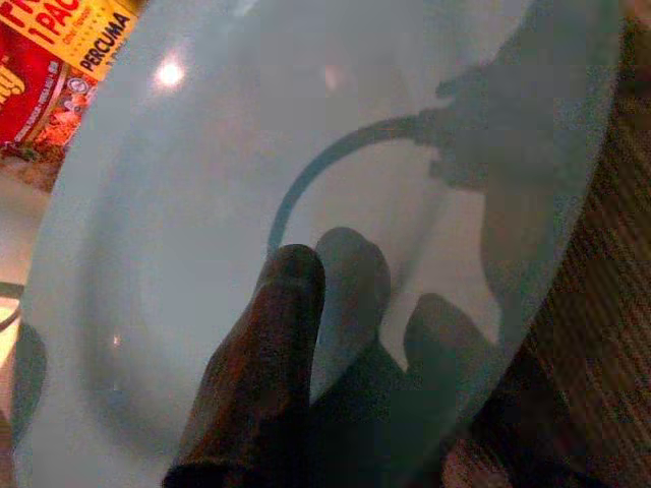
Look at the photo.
Which is closer: the spot at column 278, row 358, the spot at column 352, row 59?
=> spot at column 278, row 358
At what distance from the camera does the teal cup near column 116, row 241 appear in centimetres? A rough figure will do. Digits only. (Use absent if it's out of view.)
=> absent
What is the distance between the camera and the plate near column 203, row 183 in centimetres? A rough figure will do. Digits only. (Use absent if it's out of view.)
=> 17
